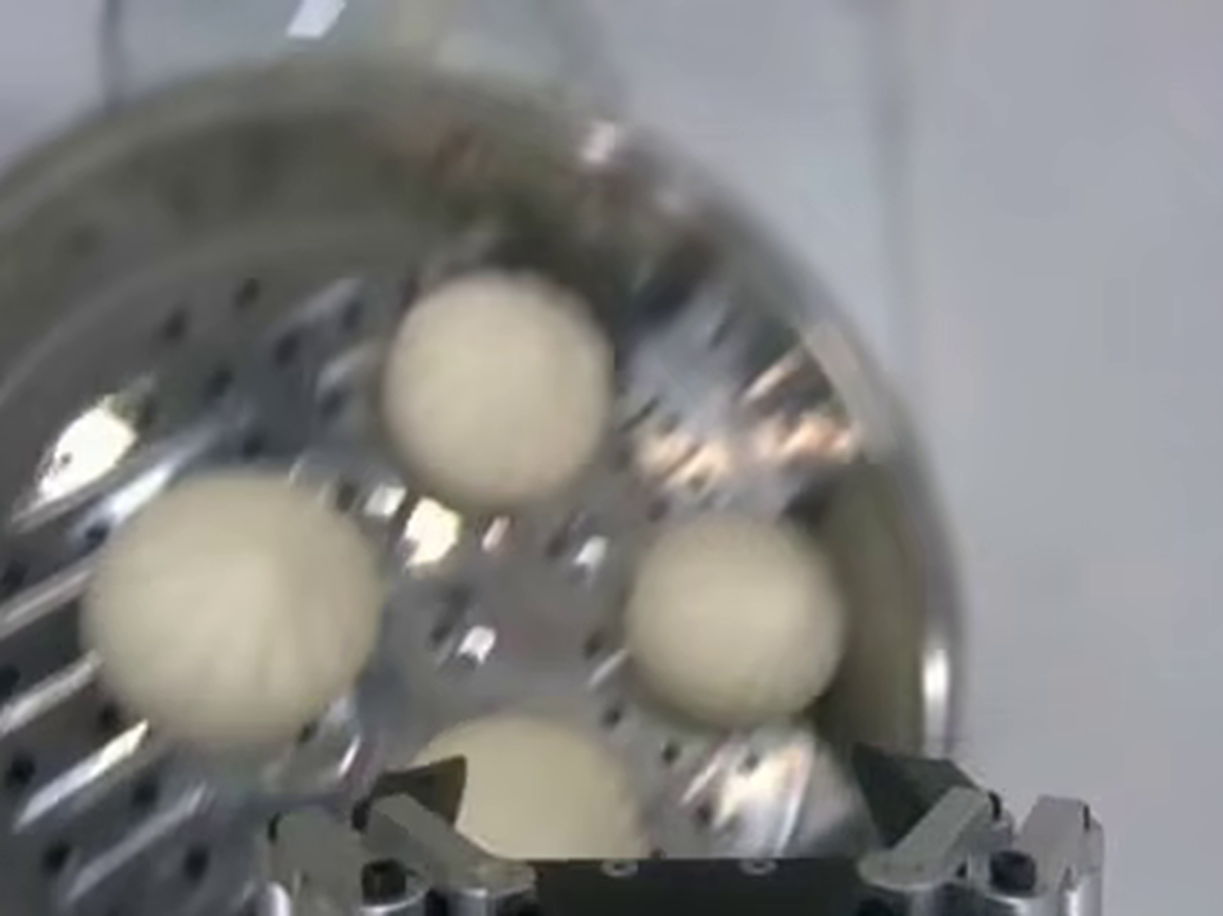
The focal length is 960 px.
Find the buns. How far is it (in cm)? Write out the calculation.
Location: (236, 607)
Opposite edges: (127, 708), (339, 515)
Size in pixels = sqrt((339 - 127)**2 + (708 - 515)**2) = 287 px
Physical size ~ 7.1 cm
Distance = focal length * physical size / size in pixels = 960 * 7.1 / 287 = 23.7 cm
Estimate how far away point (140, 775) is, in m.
0.254
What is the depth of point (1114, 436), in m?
0.485
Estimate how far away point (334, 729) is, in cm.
28.0
